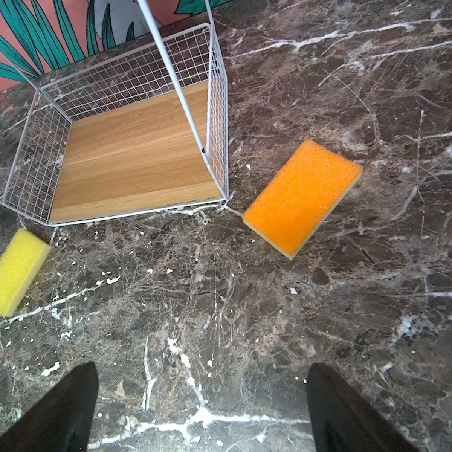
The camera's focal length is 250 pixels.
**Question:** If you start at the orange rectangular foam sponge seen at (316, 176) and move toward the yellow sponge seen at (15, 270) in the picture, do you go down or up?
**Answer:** down

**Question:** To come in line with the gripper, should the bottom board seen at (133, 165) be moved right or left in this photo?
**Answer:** right

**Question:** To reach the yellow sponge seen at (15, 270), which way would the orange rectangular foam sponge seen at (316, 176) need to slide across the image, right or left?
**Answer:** left

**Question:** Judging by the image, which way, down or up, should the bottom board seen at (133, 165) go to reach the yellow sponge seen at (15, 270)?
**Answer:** down

